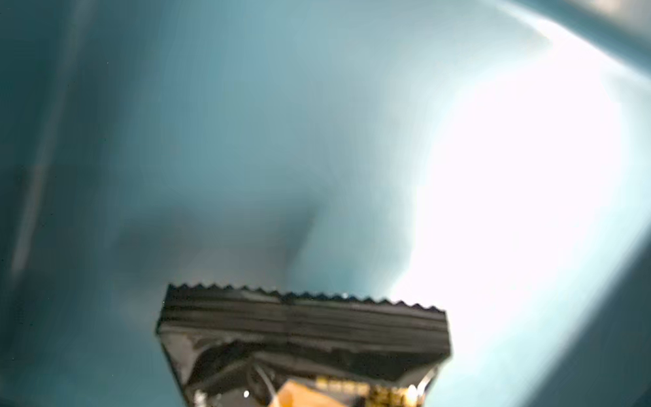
- What's the camera depth reading for point column 502, row 200? (in centimetres)
- 12.6 cm.
- Point column 253, row 31 vs point column 59, row 404, which is nearer the lens?
- Point column 253, row 31.
- How far does point column 502, row 238 lie from the point of view of this shot? (in centimetres)
- 12.9 cm.
- At what distance from the camera does the drawer at column 291, row 61 appear? (in centimetres)
- 11.9 cm.
